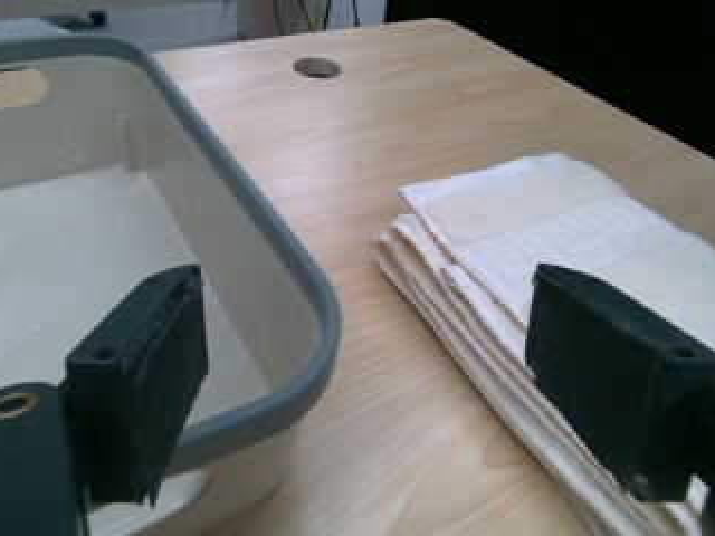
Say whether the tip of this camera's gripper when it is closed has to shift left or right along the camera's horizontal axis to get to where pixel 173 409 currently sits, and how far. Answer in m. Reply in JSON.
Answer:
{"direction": "left", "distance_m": 0.031}

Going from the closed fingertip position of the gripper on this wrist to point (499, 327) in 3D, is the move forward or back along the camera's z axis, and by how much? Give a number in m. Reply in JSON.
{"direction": "forward", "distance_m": 0.114}

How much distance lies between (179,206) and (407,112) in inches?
9.75

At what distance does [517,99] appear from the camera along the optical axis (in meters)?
0.495

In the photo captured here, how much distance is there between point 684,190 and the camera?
1.355ft

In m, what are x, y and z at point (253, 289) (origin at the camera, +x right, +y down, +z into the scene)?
(-0.045, 0.009, 0.207)

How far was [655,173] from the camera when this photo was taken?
427 mm

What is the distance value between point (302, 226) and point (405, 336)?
101 millimetres

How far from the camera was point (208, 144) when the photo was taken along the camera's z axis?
212 mm

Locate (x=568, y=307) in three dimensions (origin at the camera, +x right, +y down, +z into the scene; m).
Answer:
(0.037, 0.007, 0.090)

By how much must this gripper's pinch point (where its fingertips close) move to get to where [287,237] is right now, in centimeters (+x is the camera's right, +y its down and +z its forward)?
(-2.5, -1.8, 5.8)

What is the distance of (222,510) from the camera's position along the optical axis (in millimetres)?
173

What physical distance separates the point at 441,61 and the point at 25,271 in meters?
0.460

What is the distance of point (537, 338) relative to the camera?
100 millimetres

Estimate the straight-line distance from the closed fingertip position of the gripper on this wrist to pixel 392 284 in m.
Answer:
0.176

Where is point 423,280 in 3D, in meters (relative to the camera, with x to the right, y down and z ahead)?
(0.034, 0.006, 0.258)

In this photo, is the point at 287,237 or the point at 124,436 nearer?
the point at 124,436

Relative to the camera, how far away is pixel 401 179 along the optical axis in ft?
1.206

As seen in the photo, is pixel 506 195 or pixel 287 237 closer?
pixel 287 237

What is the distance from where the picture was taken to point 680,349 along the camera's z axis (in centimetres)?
7.2

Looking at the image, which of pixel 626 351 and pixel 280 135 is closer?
pixel 626 351

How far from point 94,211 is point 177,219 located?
55 millimetres

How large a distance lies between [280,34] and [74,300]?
1684 mm

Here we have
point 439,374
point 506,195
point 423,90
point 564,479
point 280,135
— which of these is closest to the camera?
point 564,479

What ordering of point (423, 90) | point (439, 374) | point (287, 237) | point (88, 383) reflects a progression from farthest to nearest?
point (423, 90) > point (439, 374) > point (287, 237) > point (88, 383)

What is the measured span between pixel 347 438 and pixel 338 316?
91 mm

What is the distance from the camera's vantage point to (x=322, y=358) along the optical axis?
0.139 metres
